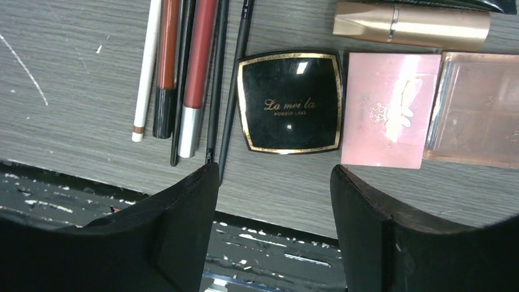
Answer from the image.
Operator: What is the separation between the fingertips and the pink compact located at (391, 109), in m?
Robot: about 0.084 m
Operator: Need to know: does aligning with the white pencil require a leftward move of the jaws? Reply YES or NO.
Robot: YES
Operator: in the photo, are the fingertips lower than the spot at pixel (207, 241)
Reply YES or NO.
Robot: NO
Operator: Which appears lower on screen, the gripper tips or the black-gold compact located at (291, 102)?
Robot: the gripper tips
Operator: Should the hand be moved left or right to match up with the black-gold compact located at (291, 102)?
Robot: right
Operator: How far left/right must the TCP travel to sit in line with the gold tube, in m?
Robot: right: 0.074 m
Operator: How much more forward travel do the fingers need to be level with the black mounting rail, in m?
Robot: about 0.007 m
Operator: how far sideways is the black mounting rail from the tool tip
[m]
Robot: left: 0.007 m
